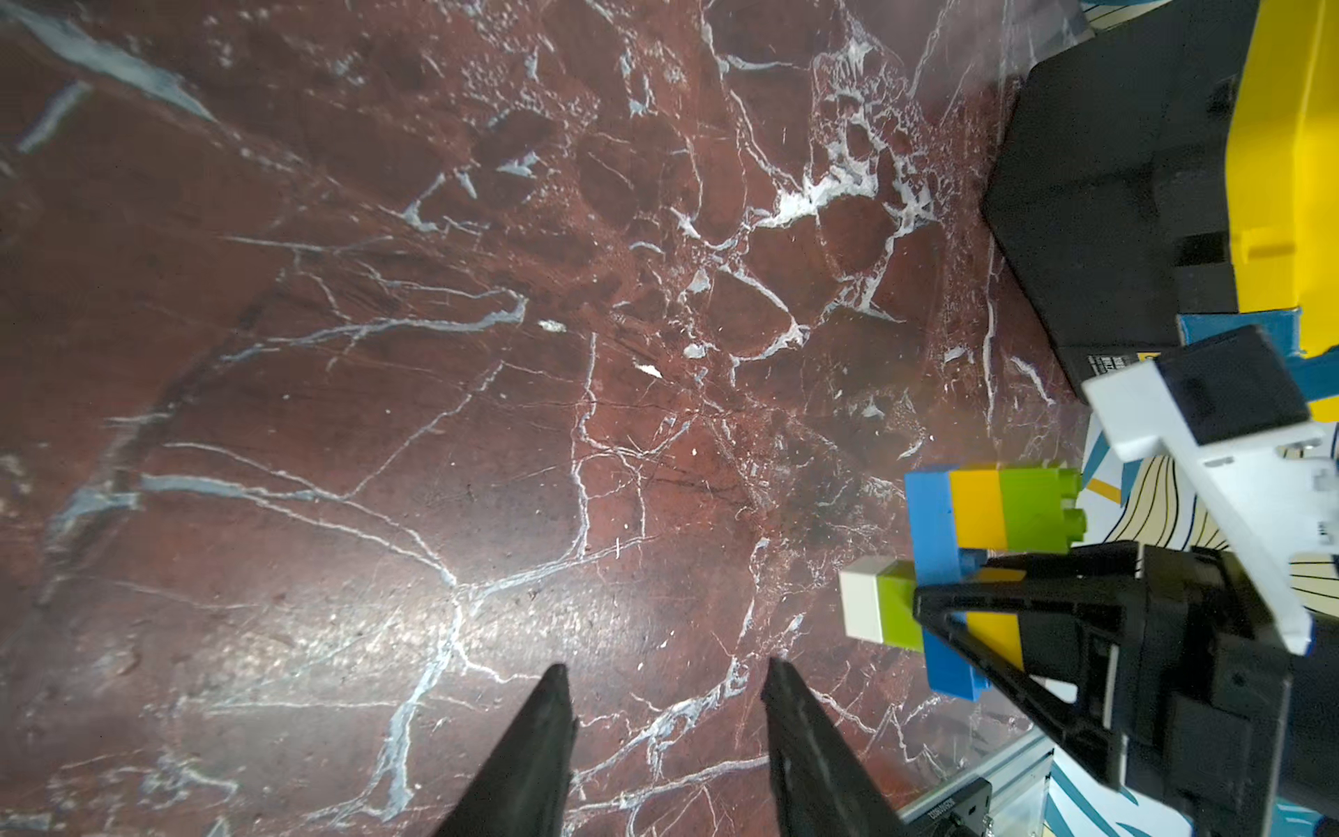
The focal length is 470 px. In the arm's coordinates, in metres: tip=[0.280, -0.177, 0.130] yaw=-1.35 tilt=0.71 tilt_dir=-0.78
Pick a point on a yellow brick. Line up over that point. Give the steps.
Yellow brick: at (978, 501)
Going straight down, the gripper lands at: (499, 524)
Offset right in the image ≈ 0.190 m
Offset up in the image ≈ -0.001 m
Image right, in the arm's axes = (cos(yaw), sin(yaw)) = (cos(-1.35), sin(-1.35)) = (0.219, -0.976)
Image up, in the arm's axes = (-sin(yaw), cos(yaw)) = (0.976, 0.219)
Move = offset right * image right + offset up * image up = 0.190 * (0.219, -0.976) + (-0.001) * (0.976, 0.219) = (0.041, -0.186) m
Goal = tip + move = (0.280, -0.177) + (0.041, -0.186) = (0.321, -0.363) m
Length of the move = sqrt(0.041^2 + (-0.186)^2) = 0.190 m
Lined up already (within 0.02 m)? 0.190 >= 0.02, so no
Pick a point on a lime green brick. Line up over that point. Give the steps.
Lime green brick: at (1043, 521)
Going straight down, the gripper lands at: (499, 524)
Offset right in the image ≈ 0.198 m
Offset up in the image ≈ -0.004 m
Image right, in the arm's axes = (cos(yaw), sin(yaw)) = (cos(-1.35), sin(-1.35)) = (0.219, -0.976)
Image up, in the arm's axes = (-sin(yaw), cos(yaw)) = (0.976, 0.219)
Move = offset right * image right + offset up * image up = 0.198 * (0.219, -0.976) + (-0.004) * (0.976, 0.219) = (0.039, -0.194) m
Goal = tip + move = (0.280, -0.177) + (0.039, -0.194) = (0.319, -0.371) m
Length of the move = sqrt(0.039^2 + (-0.194)^2) = 0.198 m
Lined up already (within 0.02 m)? 0.198 >= 0.02, so no
